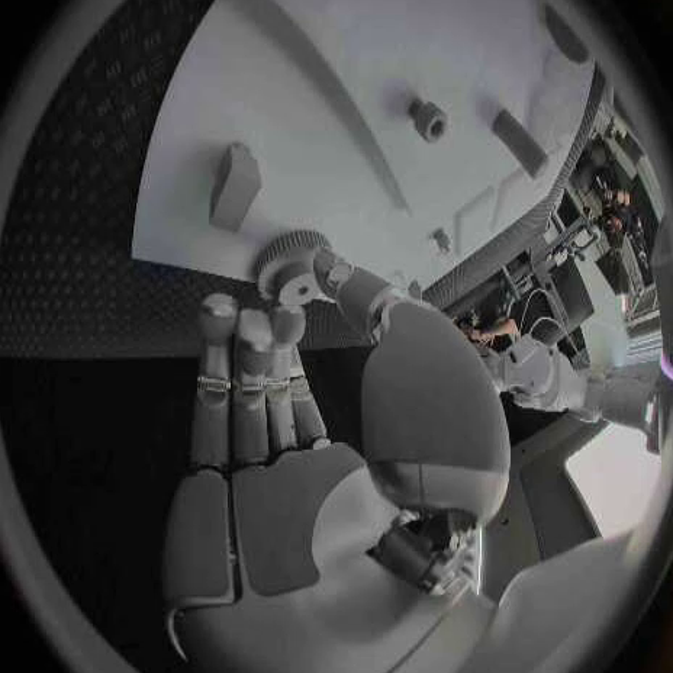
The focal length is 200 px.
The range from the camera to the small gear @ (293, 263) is 118 mm.
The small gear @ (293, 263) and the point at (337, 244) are 43 mm apart.
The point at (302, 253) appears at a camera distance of 114 mm.
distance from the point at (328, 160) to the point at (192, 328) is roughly 161 mm
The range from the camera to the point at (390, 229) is 155 mm.
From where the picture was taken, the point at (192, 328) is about 152 mm away.
